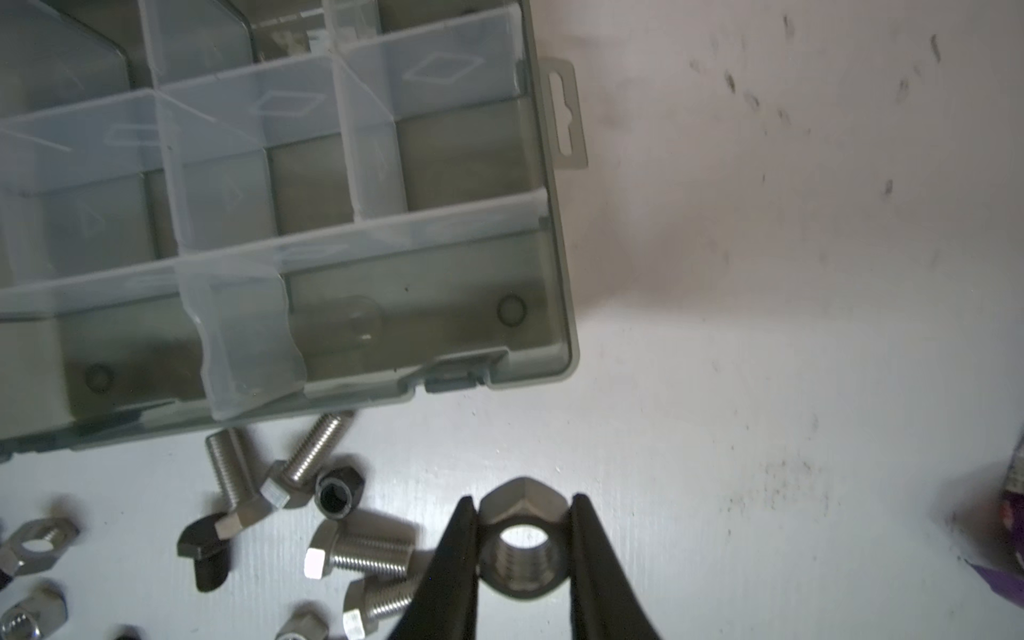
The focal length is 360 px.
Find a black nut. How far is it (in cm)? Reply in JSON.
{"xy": [339, 483], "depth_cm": 18.7}
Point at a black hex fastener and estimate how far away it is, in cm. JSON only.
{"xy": [200, 545], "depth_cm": 18.3}
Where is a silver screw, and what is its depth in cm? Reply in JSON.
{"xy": [247, 505], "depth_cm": 18.3}
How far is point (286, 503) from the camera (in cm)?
17.7
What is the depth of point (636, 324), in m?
0.186
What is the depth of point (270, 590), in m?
0.202
